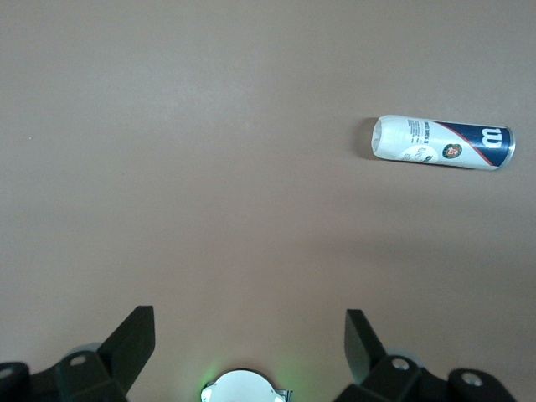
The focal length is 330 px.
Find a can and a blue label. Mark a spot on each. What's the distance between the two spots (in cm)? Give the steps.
Can: at (406, 138), depth ≈ 53.0 cm
Blue label: at (490, 141), depth ≈ 52.3 cm
Offset in the image plane ≈ 13.5 cm
Depth offset = 53.0 − 52.3 = 0.7 cm
Straight-line distance = √(offset in the image plane² + depth offset²) = √(13.5² + 0.7²) = 13.5 cm
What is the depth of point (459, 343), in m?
0.68
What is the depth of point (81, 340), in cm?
73.1
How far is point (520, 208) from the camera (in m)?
0.61
